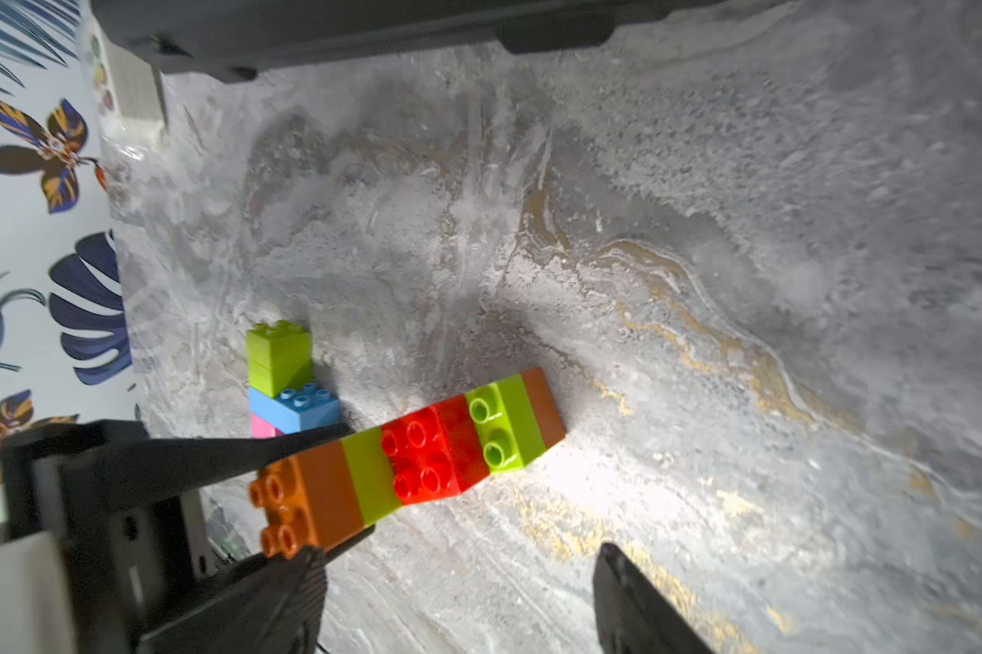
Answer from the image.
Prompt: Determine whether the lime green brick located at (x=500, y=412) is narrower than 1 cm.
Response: No

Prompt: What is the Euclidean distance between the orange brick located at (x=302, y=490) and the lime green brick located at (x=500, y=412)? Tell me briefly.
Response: Around 7.3 cm.

